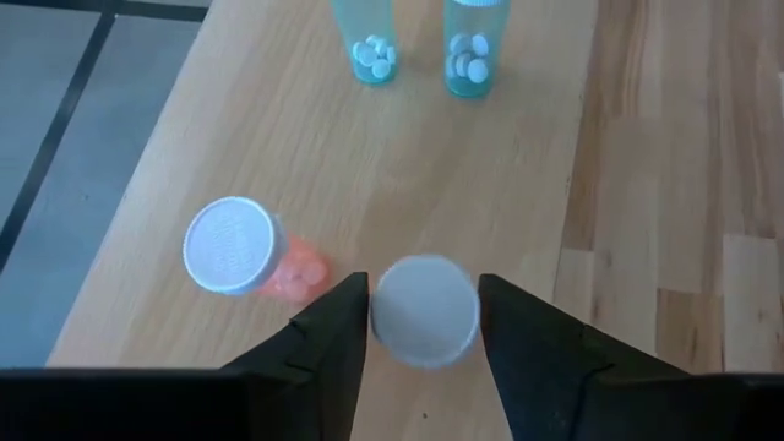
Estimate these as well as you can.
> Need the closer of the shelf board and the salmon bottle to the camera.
the salmon bottle
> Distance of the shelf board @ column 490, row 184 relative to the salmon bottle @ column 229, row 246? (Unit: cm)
approximately 10.7 cm
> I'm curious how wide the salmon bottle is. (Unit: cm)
approximately 2.3 cm
